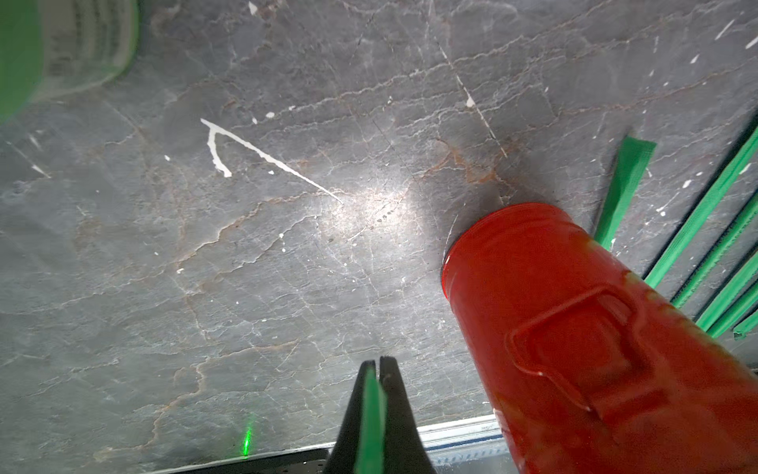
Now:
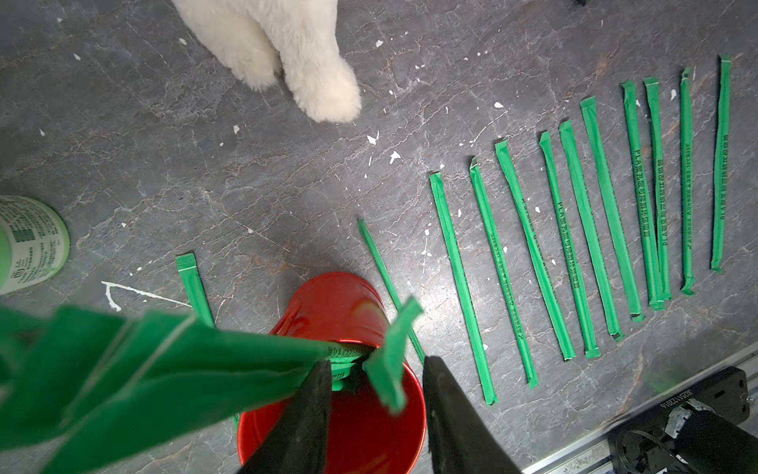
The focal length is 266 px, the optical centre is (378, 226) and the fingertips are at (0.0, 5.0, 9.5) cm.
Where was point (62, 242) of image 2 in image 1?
[129, 9]
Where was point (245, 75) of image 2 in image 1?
out of view
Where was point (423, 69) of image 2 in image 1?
out of view
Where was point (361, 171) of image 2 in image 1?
[696, 47]
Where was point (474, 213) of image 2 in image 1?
out of view
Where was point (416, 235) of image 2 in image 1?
[671, 184]
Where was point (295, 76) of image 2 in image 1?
out of view
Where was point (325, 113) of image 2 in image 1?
out of view
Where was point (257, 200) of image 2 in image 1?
[510, 42]
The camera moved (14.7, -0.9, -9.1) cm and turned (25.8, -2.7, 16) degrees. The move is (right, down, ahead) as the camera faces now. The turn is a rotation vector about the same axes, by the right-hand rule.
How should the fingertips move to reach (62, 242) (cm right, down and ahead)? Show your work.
Match in image 1: (129, 9)
Lens distortion: small
With the camera's turn undone = (129, 9) rotated by (-25.8, 2.7, -16) degrees = (163, 221)
Shift in x = 163 - 62 = 101 px
Pixels from centre = 163 - 378 = -215 px
Depth = (focal length * move right - pixels from centre * move ahead) / shift = (266 * 14.7 - (-215) * (-9.1)) / 101 = (3910.2 - 1956.5) / 101 = 1953.7 / 101 = 19.3 cm
Right of the camera = (x - centre x) * depth / focal length = (62 - 378) * 19.3 / 266 = -22.9 cm
Down from the camera = (y - centre y) * depth / focal length = (242 - 226) * 19.3 / 266 = 1.2 cm
Offset = (right, down, depth) - fingertips = (-22.9, 1.2, 19.3) - (0.0, 5.0, 9.5) = (-22.9, -3.8, 9.8) cm
Would closing now pinch that exact spot? no
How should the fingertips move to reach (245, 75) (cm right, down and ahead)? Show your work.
Match in image 1: out of view, so can't triangulate
Estimated depth: about 19.7 cm
Right of the camera: about -9.9 cm
Down from the camera: about -10.5 cm
Offset = (right, down, depth) - fingertips = (-9.9, -10.5, 19.7) - (0.0, 5.0, 9.5) = (-9.9, -15.5, 10.2) cm
Would closing now pinch that exact spot? no
